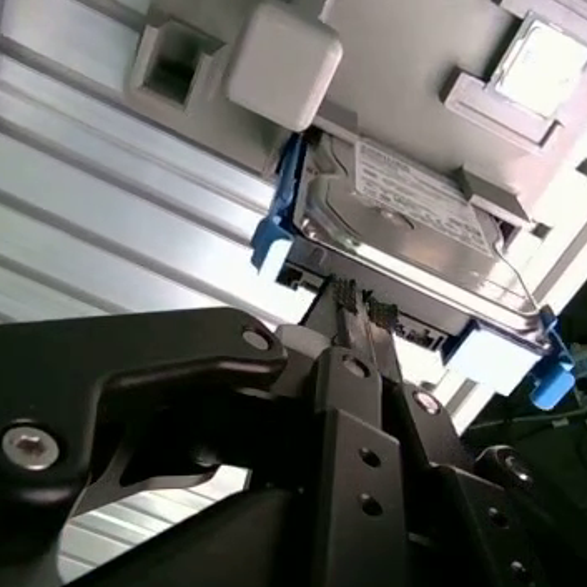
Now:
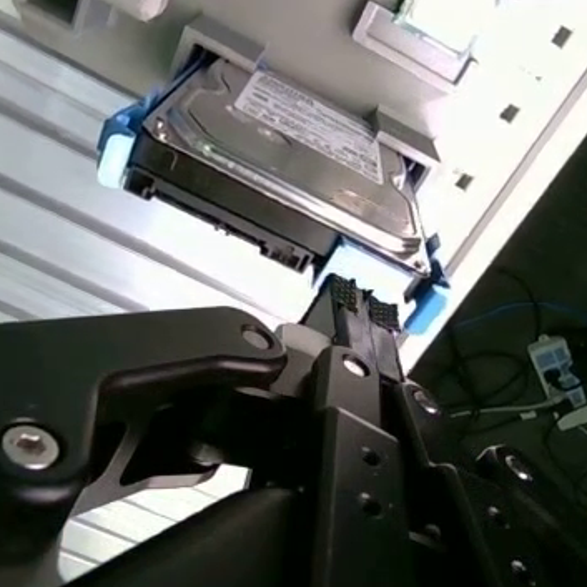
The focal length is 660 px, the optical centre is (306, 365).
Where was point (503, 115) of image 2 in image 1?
[580, 168]
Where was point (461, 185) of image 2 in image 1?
[538, 233]
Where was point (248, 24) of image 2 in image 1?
[342, 93]
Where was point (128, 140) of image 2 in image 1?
[288, 243]
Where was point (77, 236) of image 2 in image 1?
[166, 289]
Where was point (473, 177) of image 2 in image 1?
[551, 227]
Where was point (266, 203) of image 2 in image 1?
[405, 292]
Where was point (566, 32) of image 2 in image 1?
out of view
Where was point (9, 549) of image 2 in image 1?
on the gripper
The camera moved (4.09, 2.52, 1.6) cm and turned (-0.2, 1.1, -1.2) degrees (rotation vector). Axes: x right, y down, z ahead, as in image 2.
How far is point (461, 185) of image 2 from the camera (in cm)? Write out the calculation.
In image 1: (538, 233)
Lens distortion: small
With the camera's turn undone = (538, 233) rotated by (0.2, -1.1, 1.2) degrees = (527, 236)
Parallax in x = 527 - 461 = 66 px
Pixels from centre = 527 - 306 = 221 px
Depth = (focal length * move right - pixels from centre * move ahead) / parallax = (660 * 4.09 - 221 * 1.6) / 66 = (2699.4 - 353.6) / 66 = 2345.8 / 66 = 35.5 cm
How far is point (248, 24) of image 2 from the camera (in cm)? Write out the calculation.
In image 1: (342, 93)
Lens distortion: small
With the camera's turn undone = (342, 93) rotated by (0.2, -1.1, 1.2) degrees = (335, 91)
Parallax in x = 335 - 248 = 87 px
Pixels from centre = 335 - 306 = 29 px
Depth = (focal length * move right - pixels from centre * move ahead) / parallax = (660 * 4.09 - 29 * 1.6) / 87 = (2699.4 - 46.4) / 87 = 2653 / 87 = 30.5 cm
